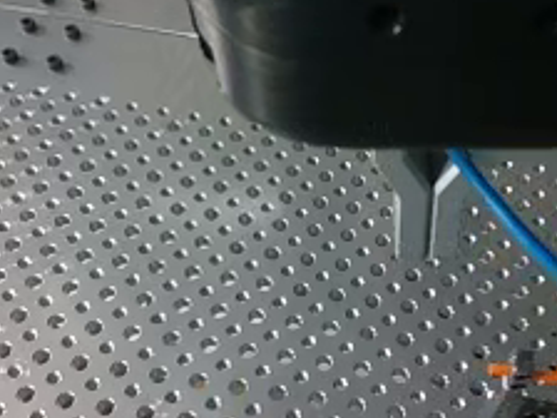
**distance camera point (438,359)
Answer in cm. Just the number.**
38.7

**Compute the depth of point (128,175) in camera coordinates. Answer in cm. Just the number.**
46.4

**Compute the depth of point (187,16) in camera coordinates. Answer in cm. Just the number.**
54.2

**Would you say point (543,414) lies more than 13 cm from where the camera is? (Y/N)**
Y

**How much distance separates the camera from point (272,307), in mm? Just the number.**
410

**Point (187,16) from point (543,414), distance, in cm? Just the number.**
39.0

